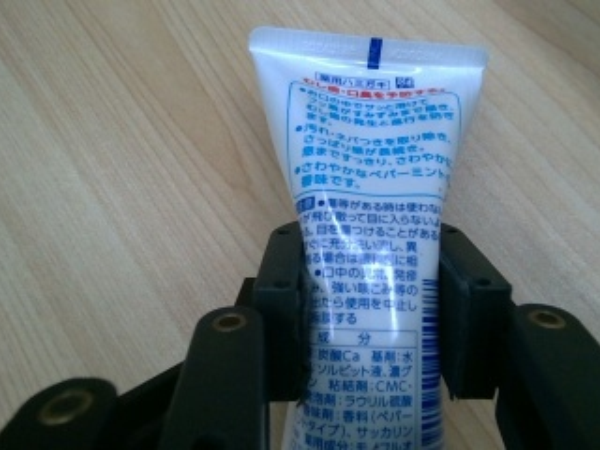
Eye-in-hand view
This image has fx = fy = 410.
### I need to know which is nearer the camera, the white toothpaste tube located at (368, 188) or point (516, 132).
Should be the white toothpaste tube located at (368, 188).

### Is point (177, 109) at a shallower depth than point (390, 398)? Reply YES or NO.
NO

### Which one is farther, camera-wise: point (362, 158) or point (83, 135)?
That would be point (83, 135).

